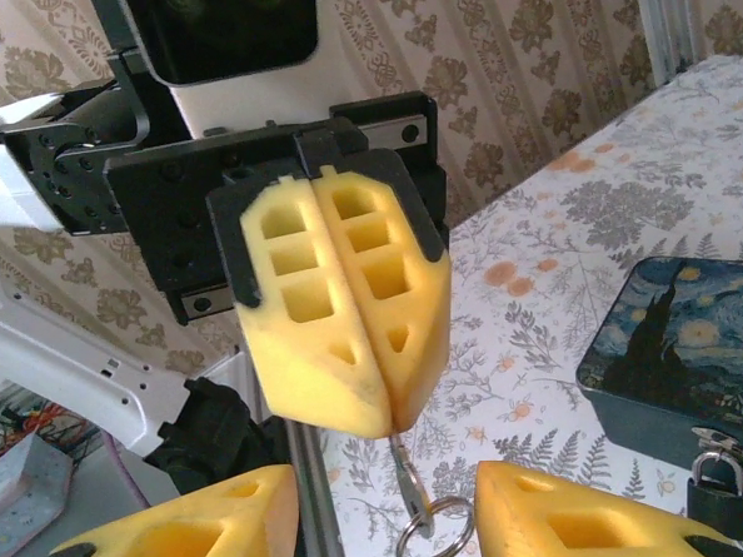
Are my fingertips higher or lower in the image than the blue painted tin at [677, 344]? The fingertips are lower in the image.
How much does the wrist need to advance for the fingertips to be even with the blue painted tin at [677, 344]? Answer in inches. About 7.8 inches, forward only.
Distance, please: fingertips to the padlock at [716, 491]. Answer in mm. 284 millimetres from the fingertips.
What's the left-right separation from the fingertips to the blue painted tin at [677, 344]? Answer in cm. That's 19.1 centimetres right.
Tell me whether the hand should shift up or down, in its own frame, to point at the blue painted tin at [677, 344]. It's down in the gripper's frame.
